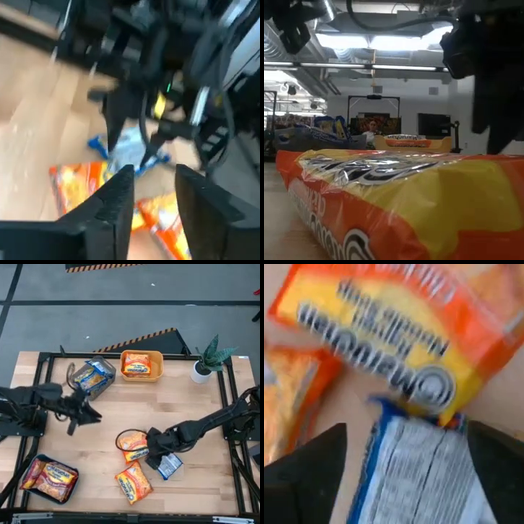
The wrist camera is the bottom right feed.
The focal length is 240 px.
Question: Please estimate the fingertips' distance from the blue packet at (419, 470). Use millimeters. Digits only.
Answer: 24

